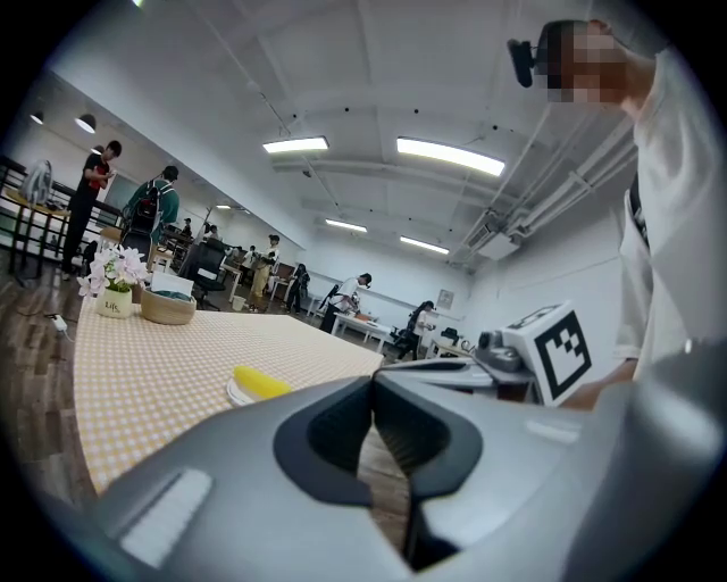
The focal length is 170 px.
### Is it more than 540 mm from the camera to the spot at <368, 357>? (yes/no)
Yes.

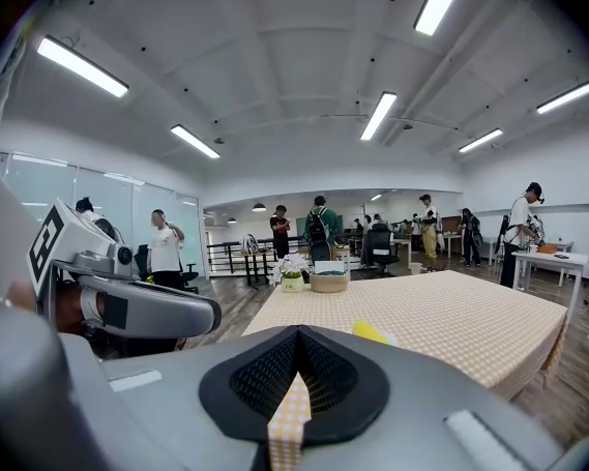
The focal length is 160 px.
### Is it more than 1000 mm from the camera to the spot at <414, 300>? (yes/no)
No.

